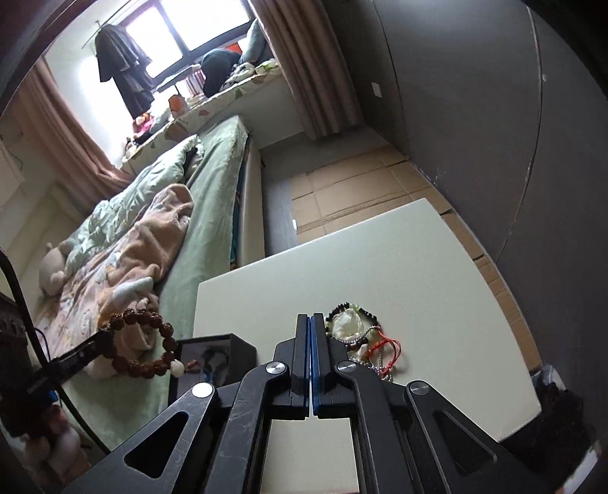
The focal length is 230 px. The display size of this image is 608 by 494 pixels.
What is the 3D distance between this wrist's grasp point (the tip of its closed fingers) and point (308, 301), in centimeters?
18.6

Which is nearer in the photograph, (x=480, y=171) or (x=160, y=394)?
(x=160, y=394)

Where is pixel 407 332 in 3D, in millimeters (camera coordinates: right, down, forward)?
(114, 81, 241)

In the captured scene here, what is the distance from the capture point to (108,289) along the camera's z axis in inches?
15.24

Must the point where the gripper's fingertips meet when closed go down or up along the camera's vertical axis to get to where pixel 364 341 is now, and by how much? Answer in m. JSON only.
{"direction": "down", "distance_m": 0.056}

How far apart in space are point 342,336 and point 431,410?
0.717 feet

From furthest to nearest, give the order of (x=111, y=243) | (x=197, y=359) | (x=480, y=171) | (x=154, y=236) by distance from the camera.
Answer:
(x=111, y=243) > (x=480, y=171) > (x=154, y=236) > (x=197, y=359)

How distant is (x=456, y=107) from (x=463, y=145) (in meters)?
0.133

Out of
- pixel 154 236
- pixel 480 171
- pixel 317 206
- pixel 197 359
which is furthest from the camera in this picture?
pixel 317 206

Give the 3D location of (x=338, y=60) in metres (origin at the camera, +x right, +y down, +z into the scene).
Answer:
(0.195, -1.283, 1.079)

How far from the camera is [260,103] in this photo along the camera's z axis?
1344mm

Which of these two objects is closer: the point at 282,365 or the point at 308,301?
the point at 282,365

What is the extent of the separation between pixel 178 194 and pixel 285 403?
2.426ft

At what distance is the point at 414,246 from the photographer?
0.301 meters

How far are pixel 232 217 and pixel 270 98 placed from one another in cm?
117.7

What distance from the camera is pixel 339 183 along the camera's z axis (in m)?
1.178

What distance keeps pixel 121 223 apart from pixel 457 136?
131.9 cm

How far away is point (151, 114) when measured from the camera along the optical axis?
172.1 centimetres

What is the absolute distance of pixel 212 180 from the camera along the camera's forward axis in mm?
717

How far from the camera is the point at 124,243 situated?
49.9cm

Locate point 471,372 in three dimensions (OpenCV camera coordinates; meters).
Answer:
(0.172, 0.117, 0.182)

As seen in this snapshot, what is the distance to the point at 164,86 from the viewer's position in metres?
1.107

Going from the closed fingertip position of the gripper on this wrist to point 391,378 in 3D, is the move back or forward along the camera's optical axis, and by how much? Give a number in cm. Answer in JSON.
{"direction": "forward", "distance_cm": 8.9}

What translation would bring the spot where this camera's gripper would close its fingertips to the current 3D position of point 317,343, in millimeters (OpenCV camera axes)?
(3, -1, -34)

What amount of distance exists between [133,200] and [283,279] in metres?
0.839

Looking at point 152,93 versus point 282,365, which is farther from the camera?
point 152,93

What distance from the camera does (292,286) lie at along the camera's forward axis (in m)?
0.339
